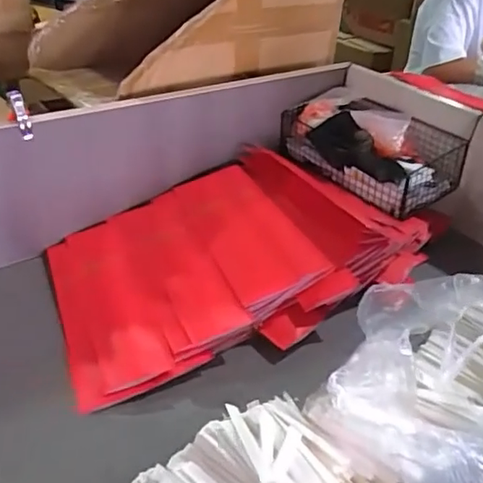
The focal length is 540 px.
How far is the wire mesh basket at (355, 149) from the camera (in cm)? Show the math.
Opposite edges: (281, 114), (456, 189)
Real size ≈ 31.6 cm
Size in pixels = √((456 − 281)² + (189 − 114)²) = 190 px
Distance = focal length × real size ÷ size in pixels = 540 × 31.6 ÷ 190 = 89.8 cm
